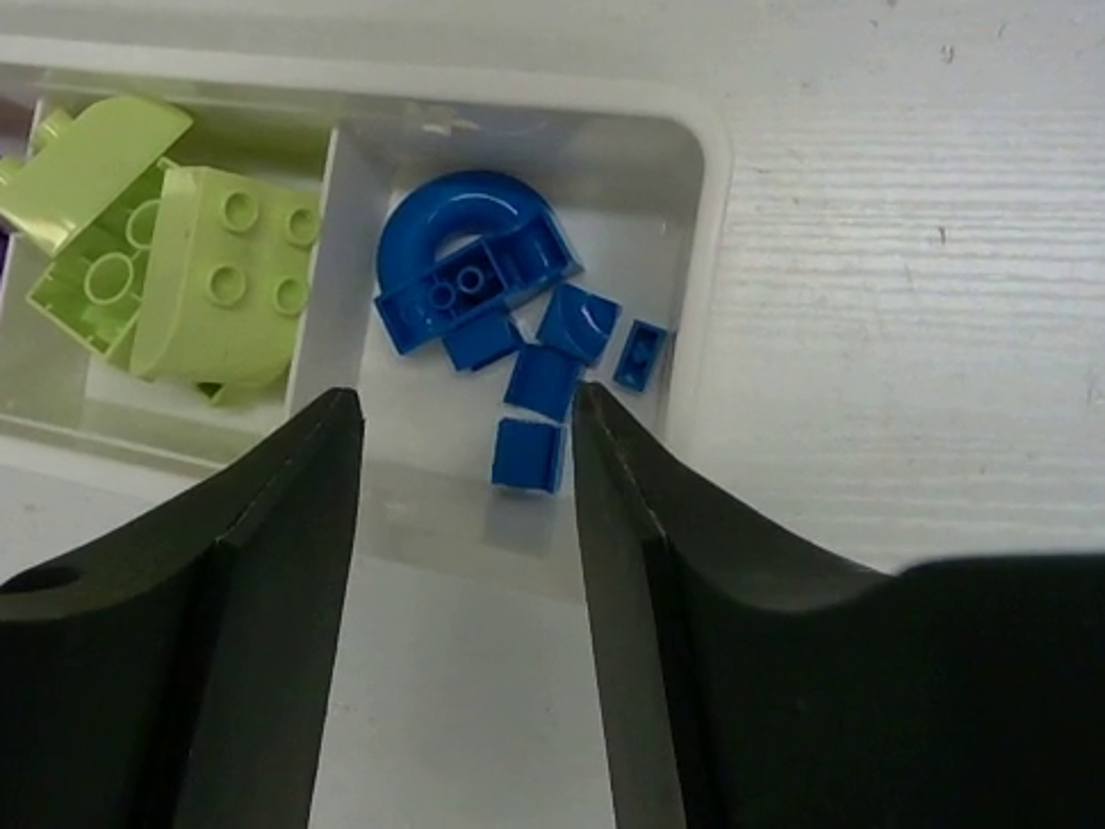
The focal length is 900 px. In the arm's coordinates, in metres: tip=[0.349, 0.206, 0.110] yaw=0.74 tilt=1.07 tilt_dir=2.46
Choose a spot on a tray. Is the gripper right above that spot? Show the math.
Tray: pixel (686, 158)
Going straight down, the gripper lands at: (557, 417)
Offset right in the image ≈ 0.036 m
Offset up in the image ≈ 0.050 m
Image right, in the arm's axes = (cos(yaw), sin(yaw)) = (cos(0.74), sin(0.74)) = (0.738, 0.674)
Image up, in the arm's axes = (-sin(yaw), cos(yaw)) = (-0.674, 0.738)
Move = offset right × image right + offset up × image up = 0.036 × (0.738, 0.674) + 0.050 × (-0.674, 0.738) = (-0.007, 0.061) m
Goal = tip + move = (0.349, 0.206) + (-0.007, 0.061) = (0.342, 0.267) m
Distance to move = √((-0.007)² + 0.061²) = 0.061 m
Lined up (within 0.02 m)? 0.061 ≥ 0.02, so no
